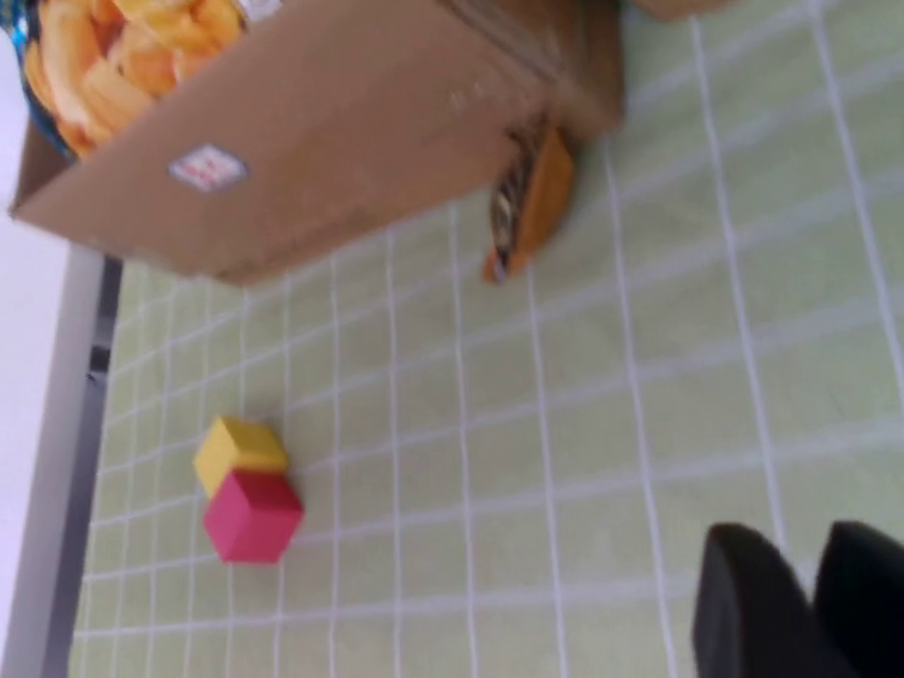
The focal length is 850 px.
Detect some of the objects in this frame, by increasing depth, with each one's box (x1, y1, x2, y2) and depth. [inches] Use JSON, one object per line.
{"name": "brown wrapped snack", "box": [483, 116, 575, 284], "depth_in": 14.4}
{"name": "cardboard box", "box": [13, 0, 623, 284], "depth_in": 15.0}
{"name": "pink cube", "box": [203, 470, 304, 564], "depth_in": 18.1}
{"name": "yellow cube", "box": [194, 417, 288, 497], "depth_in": 19.3}

